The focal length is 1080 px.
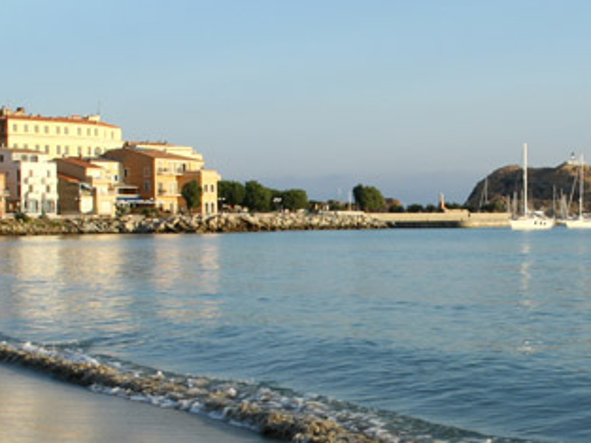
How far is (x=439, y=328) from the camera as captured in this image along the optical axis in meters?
17.2

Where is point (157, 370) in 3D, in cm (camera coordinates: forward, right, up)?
(1286, -155, -172)

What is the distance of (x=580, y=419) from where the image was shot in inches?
366

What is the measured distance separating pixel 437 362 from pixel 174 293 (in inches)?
526

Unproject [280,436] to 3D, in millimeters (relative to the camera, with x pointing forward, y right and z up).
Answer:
(8589, -105, -1687)

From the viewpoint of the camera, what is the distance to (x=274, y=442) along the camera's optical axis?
8492mm

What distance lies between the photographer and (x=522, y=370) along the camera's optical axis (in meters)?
12.3

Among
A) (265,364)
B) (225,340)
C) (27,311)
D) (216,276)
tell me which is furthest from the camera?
(216,276)

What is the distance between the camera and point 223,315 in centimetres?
2003

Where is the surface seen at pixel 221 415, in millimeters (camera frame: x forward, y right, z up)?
(9582, -618, -1687)

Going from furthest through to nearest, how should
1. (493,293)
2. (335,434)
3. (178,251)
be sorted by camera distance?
1. (178,251)
2. (493,293)
3. (335,434)

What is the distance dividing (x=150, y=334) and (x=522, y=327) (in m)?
5.86

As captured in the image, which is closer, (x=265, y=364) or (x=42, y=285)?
(x=265, y=364)

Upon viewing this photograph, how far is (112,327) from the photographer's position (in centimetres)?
1821

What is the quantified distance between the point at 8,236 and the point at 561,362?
67.8 meters

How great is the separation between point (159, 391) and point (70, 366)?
5.84 ft

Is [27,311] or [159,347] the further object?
[27,311]

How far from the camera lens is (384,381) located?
38.9 ft

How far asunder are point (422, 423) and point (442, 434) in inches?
22.2

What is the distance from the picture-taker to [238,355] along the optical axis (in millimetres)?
14503

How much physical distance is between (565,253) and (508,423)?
148 feet

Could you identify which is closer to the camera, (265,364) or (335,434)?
(335,434)

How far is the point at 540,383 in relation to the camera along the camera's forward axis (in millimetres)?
11316
